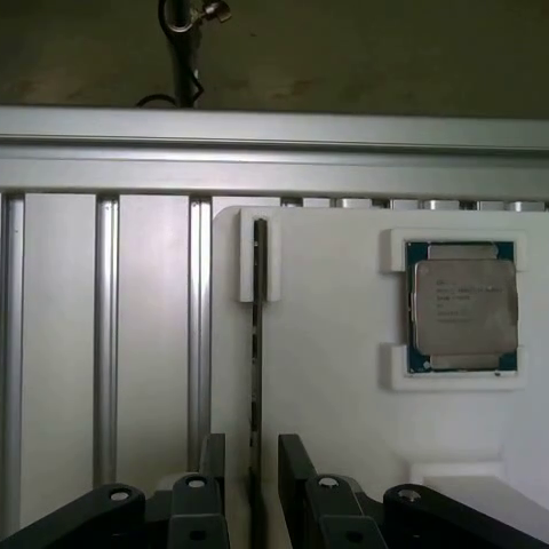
Could you estimate how far the square silver CPU chip at (463,291) is from the camera?
The square silver CPU chip at (463,291) sits about 17.4 cm away.
How broad is the square silver CPU chip at (463,291)?
roughly 4.2 cm
